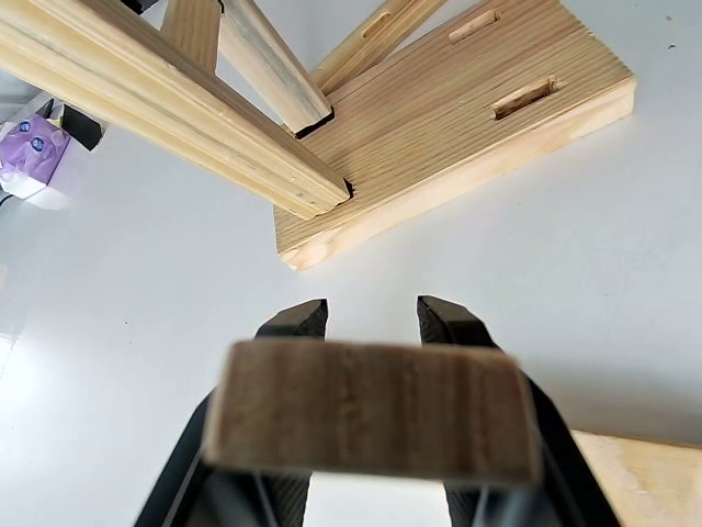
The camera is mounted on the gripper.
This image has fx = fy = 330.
The short crossbar seen at [368, 412] is how far from the camera in inches?
2.1 inches
Relative to the camera, is point [181, 111] nearer than point [309, 93]? Yes or no?
Yes
Please report how much more distance separates the camera from point [136, 320] than from point [635, 258]. Measure in inches.
7.1 inches
How much distance separates the camera from point [69, 410] in inches?
13.8 inches
How far away does point [250, 27] sit from the point where this was shot in inches?
8.4 inches
If I'm looking through this camera, how far away is point [556, 149] in inches?
8.1 inches
